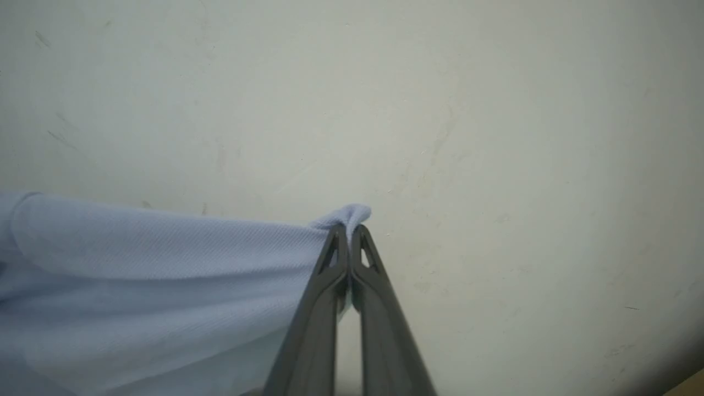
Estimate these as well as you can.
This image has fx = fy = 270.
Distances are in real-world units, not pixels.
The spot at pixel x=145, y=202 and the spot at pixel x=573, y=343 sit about 69.0 centimeters from each other.
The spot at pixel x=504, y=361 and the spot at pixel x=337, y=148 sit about 49.4 centimeters from each other.
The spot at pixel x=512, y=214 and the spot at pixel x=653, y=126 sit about 21.1 centimeters from each other.
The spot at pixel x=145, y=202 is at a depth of 30.1 centimeters.
